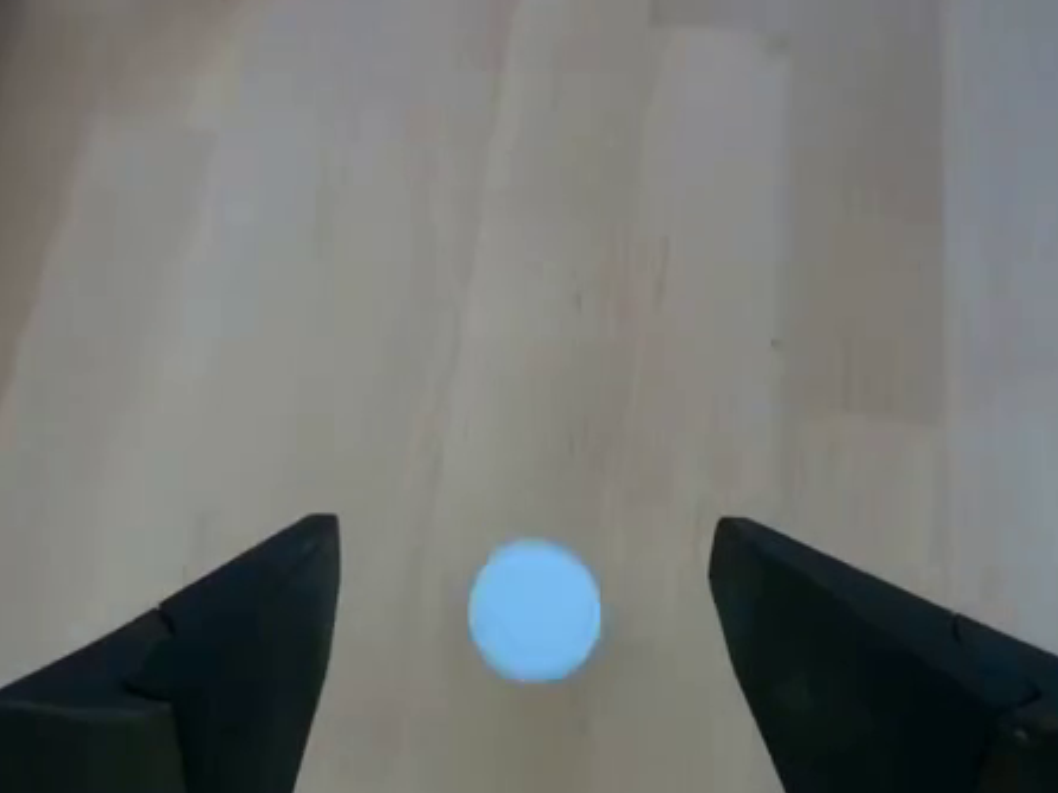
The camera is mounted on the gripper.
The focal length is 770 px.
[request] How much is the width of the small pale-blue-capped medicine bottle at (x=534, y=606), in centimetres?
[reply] The width of the small pale-blue-capped medicine bottle at (x=534, y=606) is 2.6cm.
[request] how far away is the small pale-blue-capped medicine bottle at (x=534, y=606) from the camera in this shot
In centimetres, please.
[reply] Seen from the camera, the small pale-blue-capped medicine bottle at (x=534, y=606) lies at a depth of 15.3cm.
